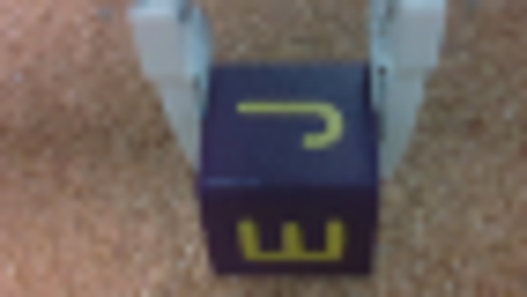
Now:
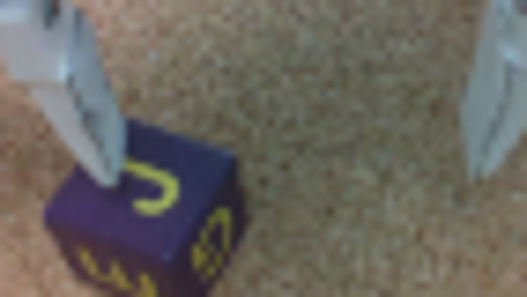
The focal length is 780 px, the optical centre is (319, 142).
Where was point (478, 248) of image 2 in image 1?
[503, 276]
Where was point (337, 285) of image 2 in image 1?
out of view
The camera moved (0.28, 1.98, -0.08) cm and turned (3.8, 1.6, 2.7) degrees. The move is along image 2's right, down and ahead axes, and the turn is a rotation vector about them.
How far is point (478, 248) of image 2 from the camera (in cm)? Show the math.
Match in image 1: (503, 276)
Lens distortion: small
Corrected for the turn = (503, 276) rotated by (-3.8, -1.6, -2.7) degrees = (490, 320)
Parallax in y = 320 - 248 = 72 px
Pixels from centre = 320 - 142 = 178 px
Depth = (focal length × move down - pixels from centre × move ahead) / parallax = (780 × 1.98 - 178 × (-0.08)) / 72 = (1544.4 - (-14.24)) / 72 = 1558.64 / 72 = 21.6 cm
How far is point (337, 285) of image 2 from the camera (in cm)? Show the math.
Match in image 1: out of view, so can't triangulate
Estimated depth ≈ 21.0 cm
